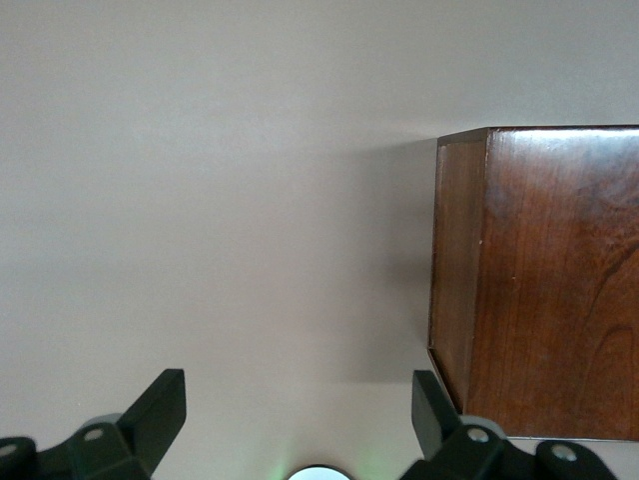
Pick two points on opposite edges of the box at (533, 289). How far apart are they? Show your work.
Physical span ~ 33.8 cm
Edges: (533, 127), (533, 435)
Span in the image = 435 - 127 = 308 px
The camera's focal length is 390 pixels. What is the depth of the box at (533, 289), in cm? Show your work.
Distance from the camera = focal length * physical span / span in the image = 390 * 33.8 / 308 = 42.8 cm
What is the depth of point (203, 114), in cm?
58.8
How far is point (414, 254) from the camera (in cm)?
61.5
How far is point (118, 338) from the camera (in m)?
0.68
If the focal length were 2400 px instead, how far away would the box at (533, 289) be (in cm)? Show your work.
Distance from the camera = focal length * physical span / span in the image = 2400 * 33.8 / 308 = 263.4 cm
